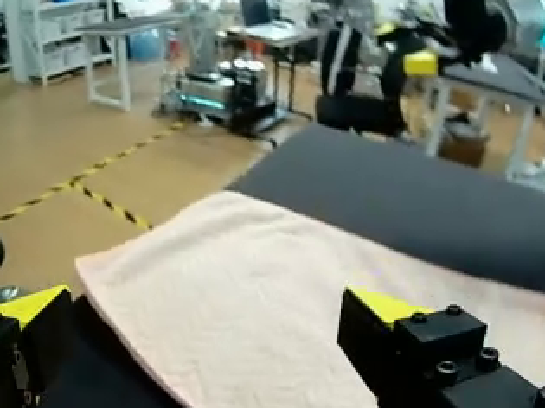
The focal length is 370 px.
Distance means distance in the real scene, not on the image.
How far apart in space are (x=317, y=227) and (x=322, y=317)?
6.39 inches

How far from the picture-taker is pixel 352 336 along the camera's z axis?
109 millimetres

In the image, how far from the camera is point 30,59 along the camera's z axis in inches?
116.42

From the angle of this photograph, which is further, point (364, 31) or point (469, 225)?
point (364, 31)

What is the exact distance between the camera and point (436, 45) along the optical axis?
0.448 meters

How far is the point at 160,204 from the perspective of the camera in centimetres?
173.0

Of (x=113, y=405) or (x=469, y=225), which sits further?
(x=469, y=225)

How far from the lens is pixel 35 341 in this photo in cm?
7.6

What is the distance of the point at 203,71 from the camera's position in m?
2.579

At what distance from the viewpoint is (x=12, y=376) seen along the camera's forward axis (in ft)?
0.203

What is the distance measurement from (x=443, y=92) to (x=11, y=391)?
1951 mm

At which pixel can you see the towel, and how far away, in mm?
(274, 331), 381 mm

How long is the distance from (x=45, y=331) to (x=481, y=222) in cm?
64.6

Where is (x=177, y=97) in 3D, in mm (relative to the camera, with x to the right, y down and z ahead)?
(-704, -796, 2599)

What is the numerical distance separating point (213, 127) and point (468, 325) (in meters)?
2.513

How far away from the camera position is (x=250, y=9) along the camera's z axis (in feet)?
6.779

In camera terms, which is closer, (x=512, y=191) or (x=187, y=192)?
(x=512, y=191)

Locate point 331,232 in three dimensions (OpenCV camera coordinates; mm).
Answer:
(85, 42, 522)
